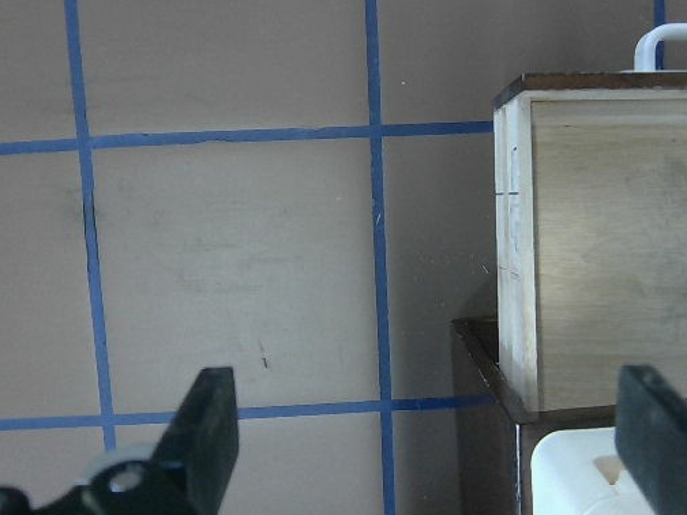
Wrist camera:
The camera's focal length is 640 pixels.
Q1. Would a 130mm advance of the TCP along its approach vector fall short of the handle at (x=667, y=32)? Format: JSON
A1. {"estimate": true}

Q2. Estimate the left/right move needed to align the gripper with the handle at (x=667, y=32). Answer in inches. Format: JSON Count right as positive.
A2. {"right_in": 6.1}

